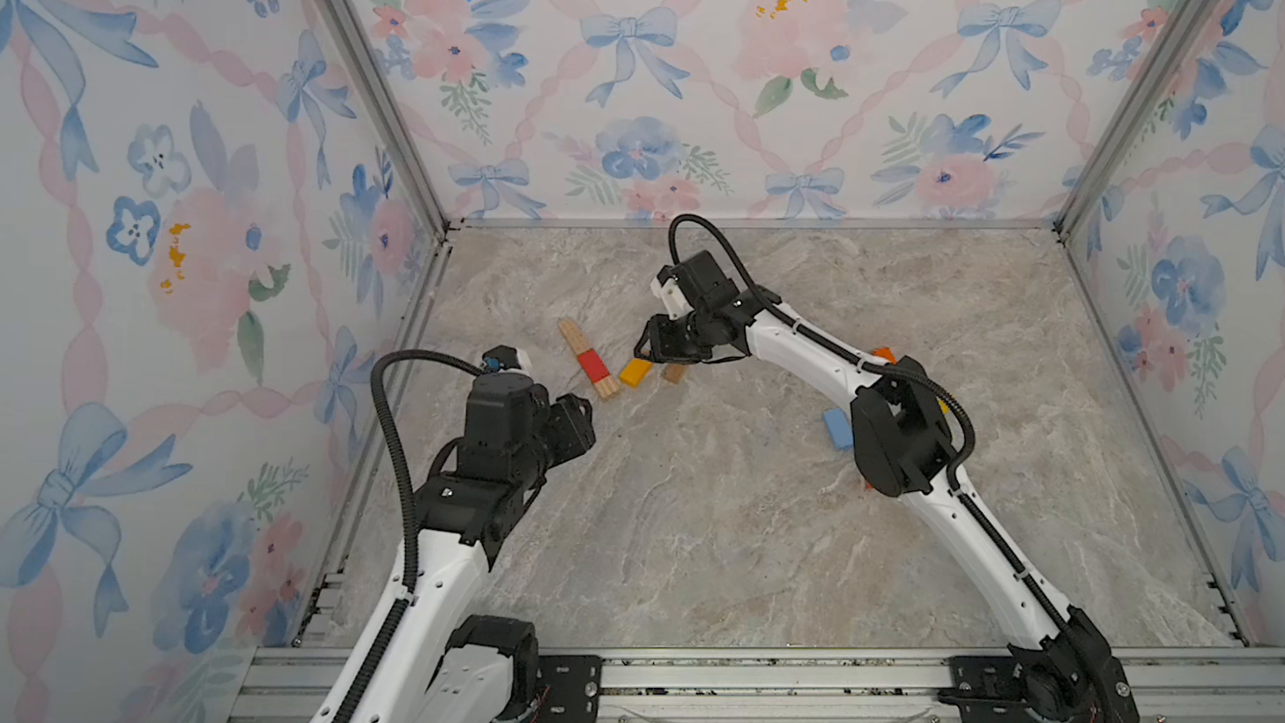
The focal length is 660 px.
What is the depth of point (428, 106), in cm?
107.6
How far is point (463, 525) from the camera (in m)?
0.56
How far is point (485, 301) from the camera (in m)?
1.12
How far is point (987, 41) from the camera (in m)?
1.00
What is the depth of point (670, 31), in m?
0.99
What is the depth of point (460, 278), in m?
1.16
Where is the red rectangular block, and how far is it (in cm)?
(591, 362), 104.1 cm
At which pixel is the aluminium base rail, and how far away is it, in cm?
(778, 694), 77.0 cm
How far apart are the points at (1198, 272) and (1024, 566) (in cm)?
55.8
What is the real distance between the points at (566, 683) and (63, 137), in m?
0.71
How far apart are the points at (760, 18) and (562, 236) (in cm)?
52.2
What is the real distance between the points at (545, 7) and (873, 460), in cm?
76.6
